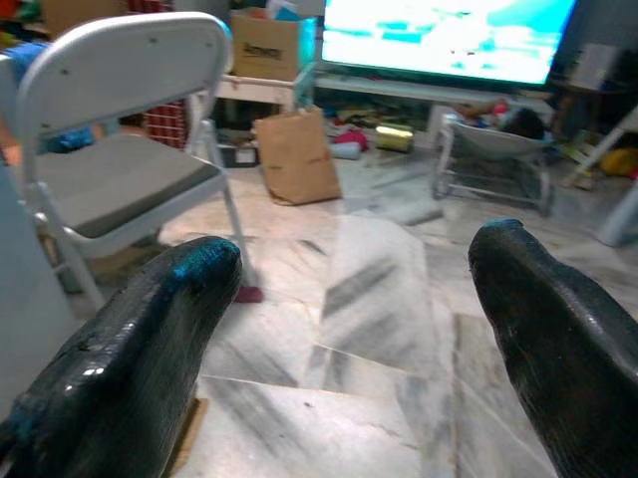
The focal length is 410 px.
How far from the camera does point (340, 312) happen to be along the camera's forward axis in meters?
1.127

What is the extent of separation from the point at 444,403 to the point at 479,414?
8.0 cm

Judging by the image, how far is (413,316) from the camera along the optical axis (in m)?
1.132

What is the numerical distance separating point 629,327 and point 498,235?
3.3 cm

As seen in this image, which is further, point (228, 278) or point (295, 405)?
point (295, 405)

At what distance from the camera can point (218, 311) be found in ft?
0.290

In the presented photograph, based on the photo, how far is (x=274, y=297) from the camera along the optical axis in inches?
45.49

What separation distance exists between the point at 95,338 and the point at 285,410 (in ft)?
2.957

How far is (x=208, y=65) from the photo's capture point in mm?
813

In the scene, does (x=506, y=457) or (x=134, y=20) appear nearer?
(x=134, y=20)

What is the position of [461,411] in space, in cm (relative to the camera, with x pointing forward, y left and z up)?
(90.9, -32.3, -40.2)

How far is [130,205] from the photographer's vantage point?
79.4 cm

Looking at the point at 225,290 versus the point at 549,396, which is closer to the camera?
the point at 549,396

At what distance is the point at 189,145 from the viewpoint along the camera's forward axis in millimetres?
1011

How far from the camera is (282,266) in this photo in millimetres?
1265

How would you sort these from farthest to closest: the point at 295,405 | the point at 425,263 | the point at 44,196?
1. the point at 425,263
2. the point at 295,405
3. the point at 44,196

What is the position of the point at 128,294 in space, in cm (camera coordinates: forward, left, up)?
(6.9, 3.3, -1.0)

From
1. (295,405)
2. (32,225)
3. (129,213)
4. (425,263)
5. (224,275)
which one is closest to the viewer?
(224,275)

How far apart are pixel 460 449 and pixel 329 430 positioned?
0.910 feet

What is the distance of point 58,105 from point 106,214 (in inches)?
8.93

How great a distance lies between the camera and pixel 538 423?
0.076 meters

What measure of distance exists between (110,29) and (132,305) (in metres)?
0.655

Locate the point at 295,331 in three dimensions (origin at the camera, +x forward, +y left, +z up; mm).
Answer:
(1061, 61, -254)
